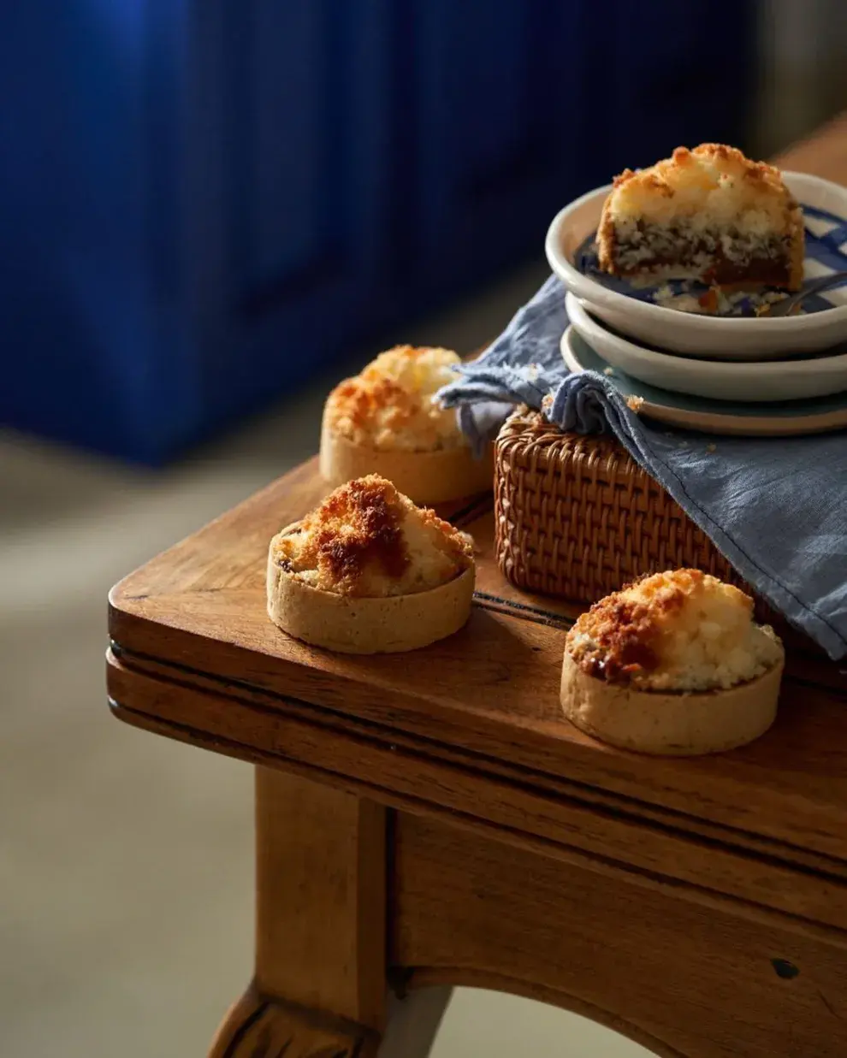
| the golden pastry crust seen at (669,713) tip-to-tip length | 0.071 meters |
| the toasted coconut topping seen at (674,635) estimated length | 0.071 meters |
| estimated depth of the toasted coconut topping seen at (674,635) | 0.734 meters |
